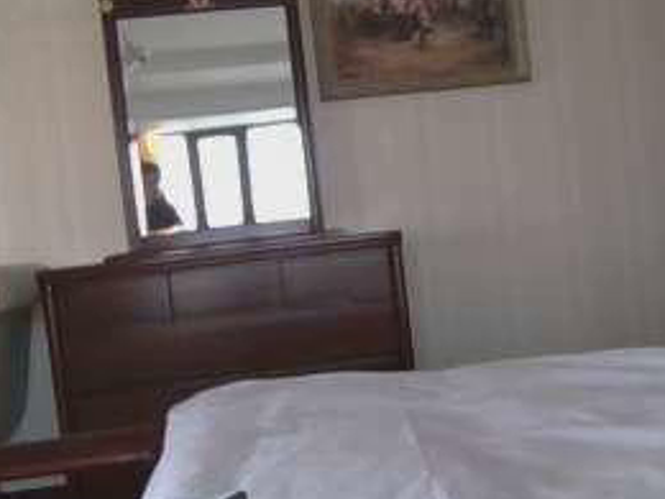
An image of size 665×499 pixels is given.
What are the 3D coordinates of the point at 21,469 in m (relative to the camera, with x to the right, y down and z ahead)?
(-0.530, 0.380, 1.775)

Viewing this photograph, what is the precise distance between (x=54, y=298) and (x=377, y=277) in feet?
3.360

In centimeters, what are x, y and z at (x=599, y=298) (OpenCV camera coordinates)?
(104.3, 19.0, 384.9)

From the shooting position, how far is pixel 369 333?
10.894ft

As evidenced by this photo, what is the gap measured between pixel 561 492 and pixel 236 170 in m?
2.893

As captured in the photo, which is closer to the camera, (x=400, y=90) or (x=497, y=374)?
(x=497, y=374)

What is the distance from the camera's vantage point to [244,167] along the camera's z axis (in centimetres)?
373.9

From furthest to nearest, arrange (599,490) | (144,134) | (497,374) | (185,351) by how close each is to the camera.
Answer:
(144,134)
(185,351)
(497,374)
(599,490)

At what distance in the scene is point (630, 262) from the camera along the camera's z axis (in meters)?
3.855

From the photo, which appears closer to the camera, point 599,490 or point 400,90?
point 599,490

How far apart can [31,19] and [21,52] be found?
125mm

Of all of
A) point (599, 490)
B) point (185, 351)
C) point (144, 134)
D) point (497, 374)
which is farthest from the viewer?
point (144, 134)

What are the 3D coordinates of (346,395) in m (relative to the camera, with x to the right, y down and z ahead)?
(0.026, 0.236, 1.629)

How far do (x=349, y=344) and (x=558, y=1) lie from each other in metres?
1.591

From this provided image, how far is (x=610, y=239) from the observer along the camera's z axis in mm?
3851

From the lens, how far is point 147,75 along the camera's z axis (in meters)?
3.709

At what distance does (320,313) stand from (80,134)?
45.31 inches

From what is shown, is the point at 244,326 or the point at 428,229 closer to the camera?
the point at 244,326

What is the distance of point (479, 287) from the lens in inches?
150.56

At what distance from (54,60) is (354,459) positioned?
293.2 cm

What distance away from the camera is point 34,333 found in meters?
3.545

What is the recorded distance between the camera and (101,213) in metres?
3.751

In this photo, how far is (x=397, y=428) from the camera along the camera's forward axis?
1.272 meters
